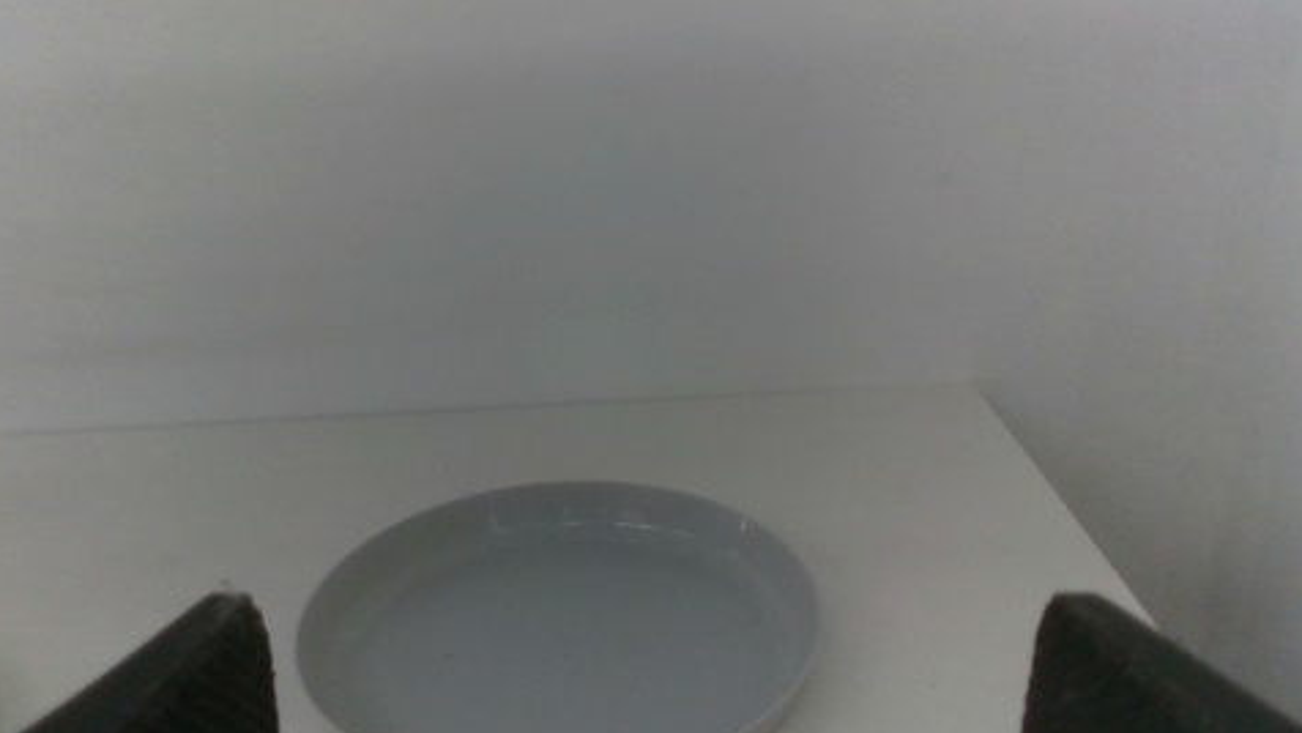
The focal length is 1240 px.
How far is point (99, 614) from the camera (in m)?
0.496
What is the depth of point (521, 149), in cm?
61.8
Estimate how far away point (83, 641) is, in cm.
47.8
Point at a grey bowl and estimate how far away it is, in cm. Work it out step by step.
Location: (564, 644)
Opposite edges: (296, 649), (819, 649)
Apparent size = 819 − 296 = 523 px
True size ≈ 18.1 cm
Depth = focal length × true size ÷ apparent size = 1240 × 18.1 ÷ 523 = 42.9 cm
